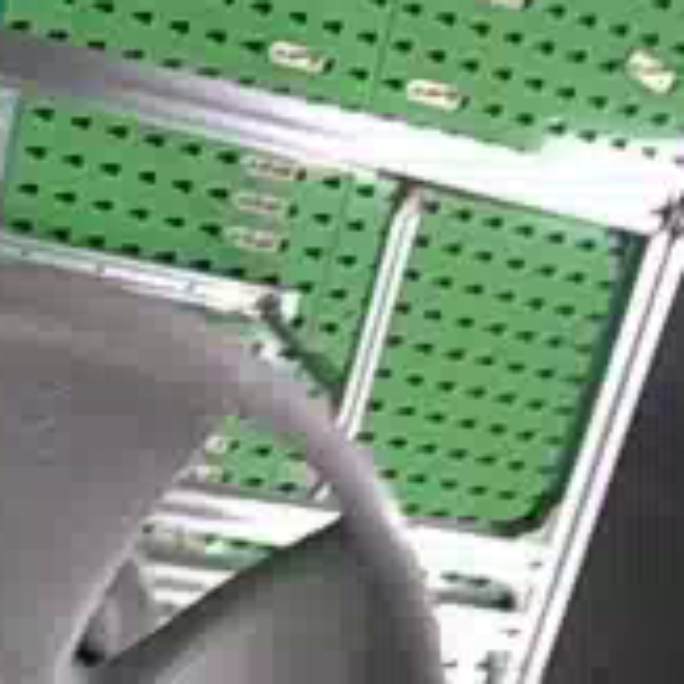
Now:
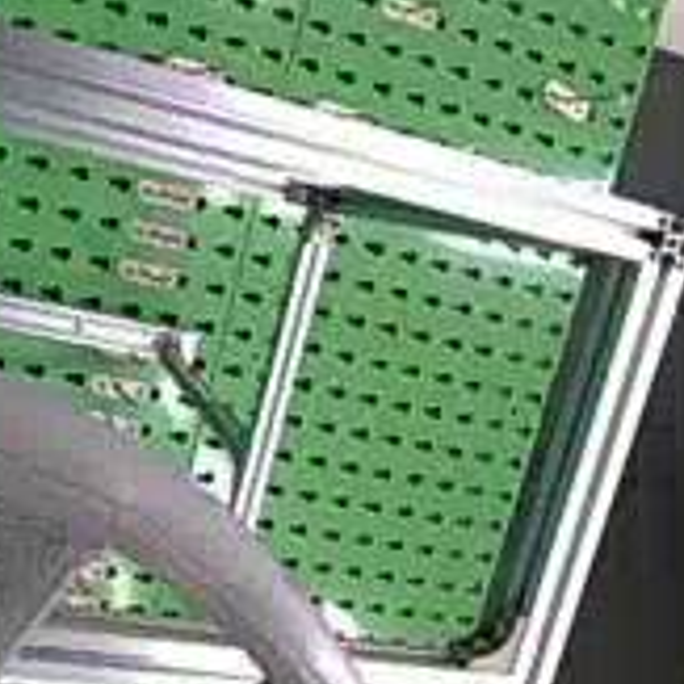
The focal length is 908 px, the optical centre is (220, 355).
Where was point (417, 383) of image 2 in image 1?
[498, 341]
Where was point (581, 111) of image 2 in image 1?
[664, 82]
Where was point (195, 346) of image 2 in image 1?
[294, 304]
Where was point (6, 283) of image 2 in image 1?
[126, 248]
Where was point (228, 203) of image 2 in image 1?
[326, 174]
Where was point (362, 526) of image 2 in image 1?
[447, 472]
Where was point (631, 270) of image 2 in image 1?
[646, 239]
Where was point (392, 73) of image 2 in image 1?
[480, 51]
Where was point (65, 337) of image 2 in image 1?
[179, 296]
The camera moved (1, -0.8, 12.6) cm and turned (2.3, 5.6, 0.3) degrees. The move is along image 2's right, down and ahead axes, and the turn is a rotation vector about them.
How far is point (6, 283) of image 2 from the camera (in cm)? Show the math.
Same point in image 1: (126, 248)
Lens distortion: small
Corrected for the turn = (126, 248) rotated by (-2.3, -5.6, -0.3) degrees = (35, 284)
Shift in x = 35 - 6 = 29 px
Pixels from centre = 35 - 220 = -185 px
Depth = (focal length × move right - pixels from centre × move ahead) / shift = (908 × 1 - (-185) × 12.6) / 29 = (908 - (-2331)) / 29 = 3239 / 29 = 111.7 cm
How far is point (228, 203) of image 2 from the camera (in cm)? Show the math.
Same point in image 1: (326, 174)
Lens distortion: small
Corrected for the turn = (326, 174) rotated by (-2.3, -5.6, -0.3) degrees = (235, 212)
Shift in y = 212 - 203 = 9 px, too small to triangulate
Depth ≈ 114.3 cm
